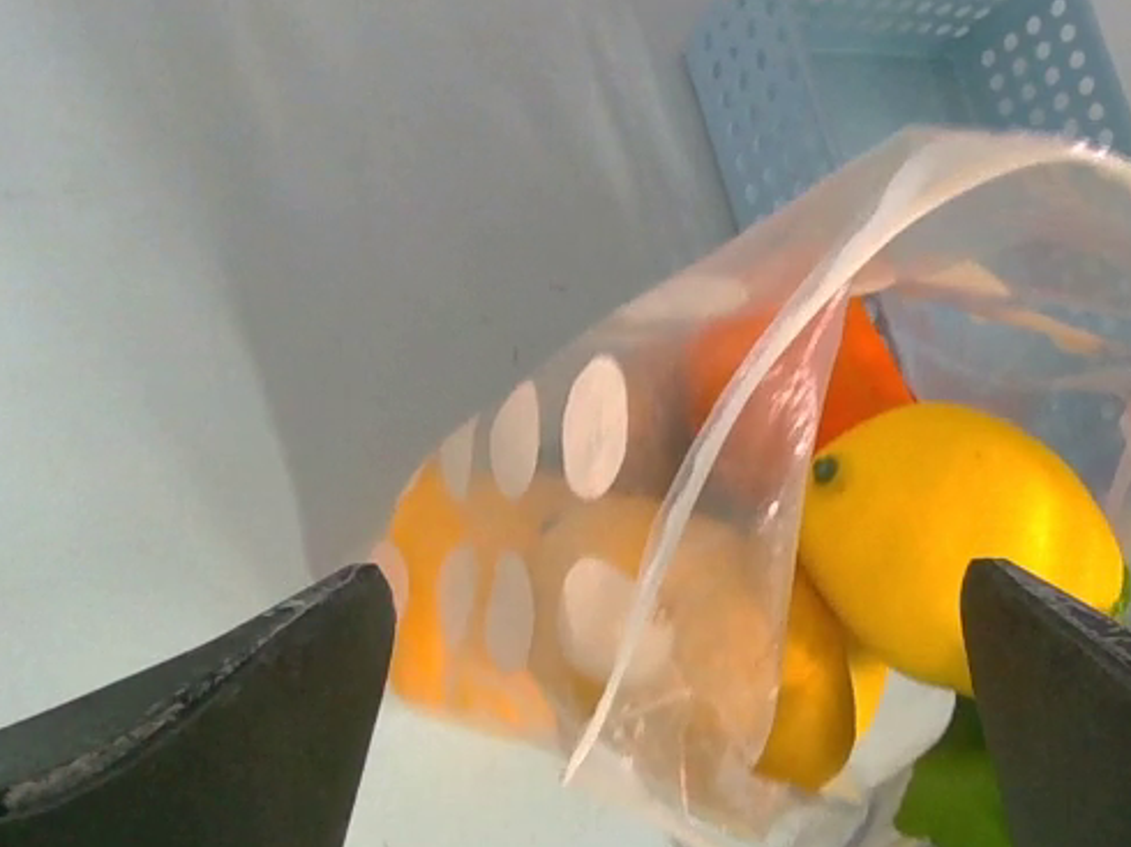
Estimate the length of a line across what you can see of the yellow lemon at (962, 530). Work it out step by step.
Physical size ~ 6.0 cm
Edge pixels: (836, 610), (1067, 466)
Size in the image = sqrt((1067 - 836)**2 + (610 - 466)**2) = 272 px
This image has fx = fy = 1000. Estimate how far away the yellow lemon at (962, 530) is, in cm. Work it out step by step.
Depth = focal length * physical size / size in the image = 1000 * 6.0 / 272 = 22.1 cm
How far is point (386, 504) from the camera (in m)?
0.35
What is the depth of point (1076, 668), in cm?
10.6
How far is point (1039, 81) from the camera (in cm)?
51.6
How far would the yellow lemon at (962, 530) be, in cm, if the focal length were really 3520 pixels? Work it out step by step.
Depth = focal length * physical size / size in the image = 3520 * 6.0 / 272 = 77.6 cm
